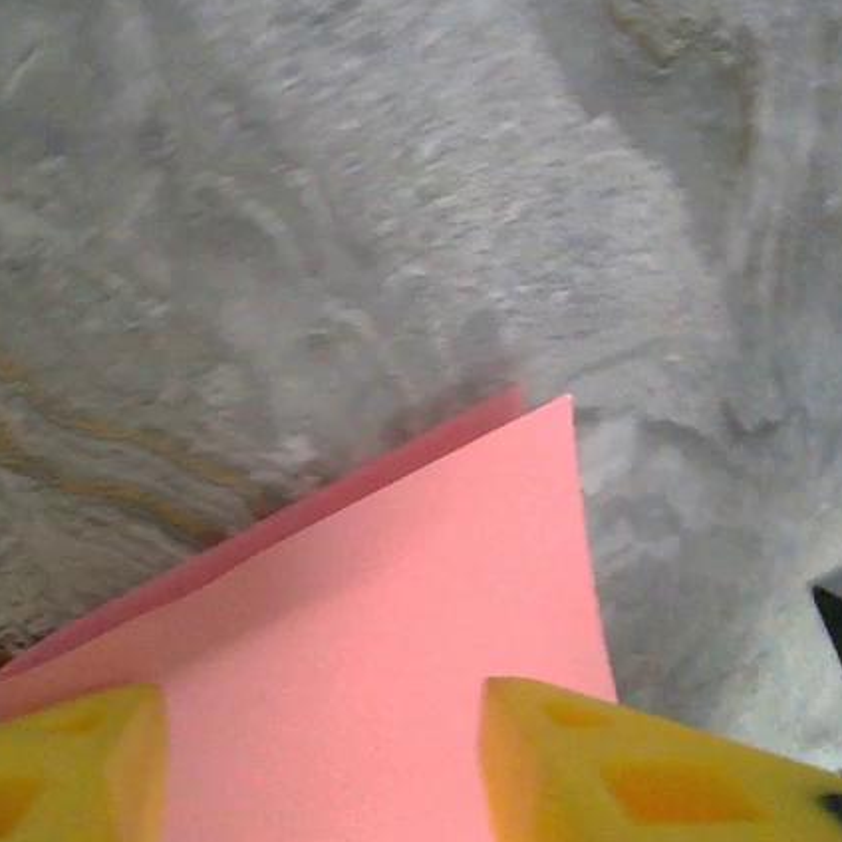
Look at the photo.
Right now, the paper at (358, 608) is 2.8 cm from the gripper tips.
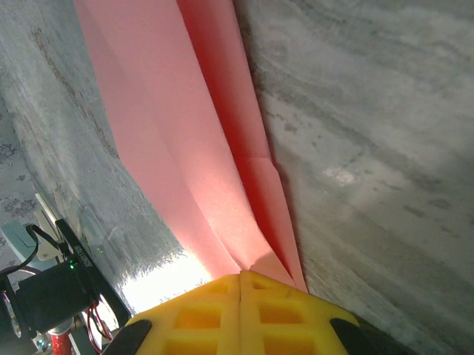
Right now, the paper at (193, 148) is 4.7 cm from the gripper tips.
